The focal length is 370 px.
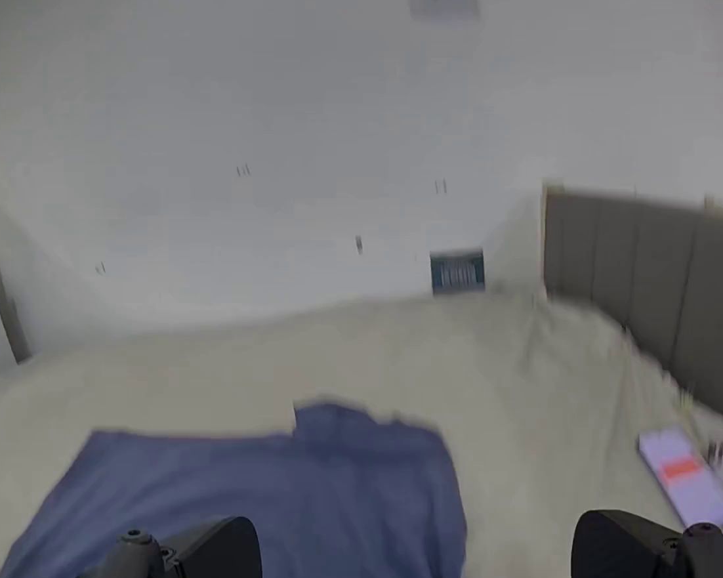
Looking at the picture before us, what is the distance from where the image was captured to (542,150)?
108.7cm

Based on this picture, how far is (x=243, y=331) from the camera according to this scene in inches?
41.70

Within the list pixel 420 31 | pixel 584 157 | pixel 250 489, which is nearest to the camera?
pixel 250 489

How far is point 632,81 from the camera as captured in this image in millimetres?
987

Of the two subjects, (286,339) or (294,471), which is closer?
(294,471)

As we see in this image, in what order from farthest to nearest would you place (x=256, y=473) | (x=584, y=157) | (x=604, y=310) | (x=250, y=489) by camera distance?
(x=584, y=157)
(x=604, y=310)
(x=256, y=473)
(x=250, y=489)

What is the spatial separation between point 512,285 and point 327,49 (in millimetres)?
955

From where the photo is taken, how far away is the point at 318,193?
45.40 inches

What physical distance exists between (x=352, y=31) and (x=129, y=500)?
1.28m

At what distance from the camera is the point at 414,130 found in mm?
1095

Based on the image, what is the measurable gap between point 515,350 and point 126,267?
130.3 cm

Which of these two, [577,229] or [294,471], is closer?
[294,471]

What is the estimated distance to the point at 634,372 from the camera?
1.663ft

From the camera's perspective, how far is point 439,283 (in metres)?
1.21

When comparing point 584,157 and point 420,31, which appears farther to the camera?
point 584,157

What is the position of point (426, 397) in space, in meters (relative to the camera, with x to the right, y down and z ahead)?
(0.107, 0.180, 0.592)

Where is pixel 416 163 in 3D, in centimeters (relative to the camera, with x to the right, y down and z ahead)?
(16.0, -39.4, 112.2)

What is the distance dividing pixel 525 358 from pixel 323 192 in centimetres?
79.0

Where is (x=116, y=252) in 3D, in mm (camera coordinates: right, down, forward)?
(-906, -161, 1206)

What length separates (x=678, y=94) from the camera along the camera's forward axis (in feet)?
3.20

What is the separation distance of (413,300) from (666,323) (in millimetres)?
711

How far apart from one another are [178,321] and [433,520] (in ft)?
3.90

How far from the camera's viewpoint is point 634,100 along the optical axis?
100.7 cm
